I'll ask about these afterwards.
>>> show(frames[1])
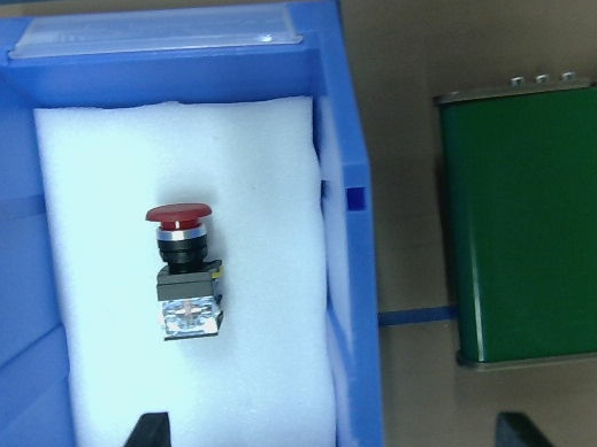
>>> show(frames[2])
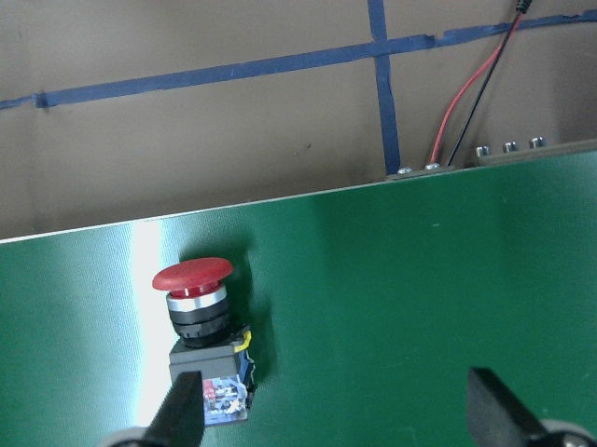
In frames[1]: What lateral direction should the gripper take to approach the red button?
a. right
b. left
b.

